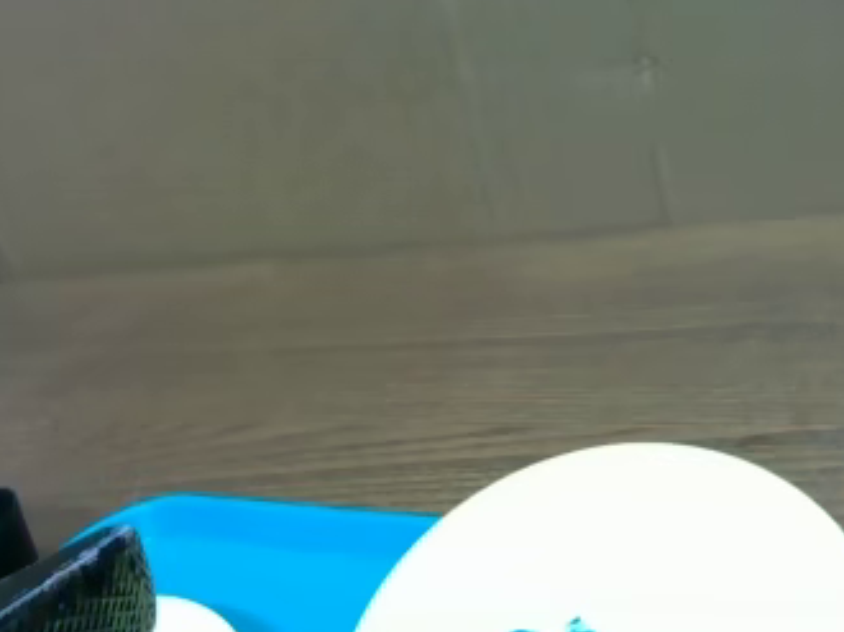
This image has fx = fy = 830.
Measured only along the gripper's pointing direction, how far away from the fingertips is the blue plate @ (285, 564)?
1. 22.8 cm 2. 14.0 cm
1. 22.8 cm
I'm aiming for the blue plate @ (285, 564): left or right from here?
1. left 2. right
1. left
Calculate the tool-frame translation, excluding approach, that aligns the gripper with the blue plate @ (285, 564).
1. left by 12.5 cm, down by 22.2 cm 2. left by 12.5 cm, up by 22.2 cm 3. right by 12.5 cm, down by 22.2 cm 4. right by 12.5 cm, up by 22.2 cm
1. left by 12.5 cm, down by 22.2 cm
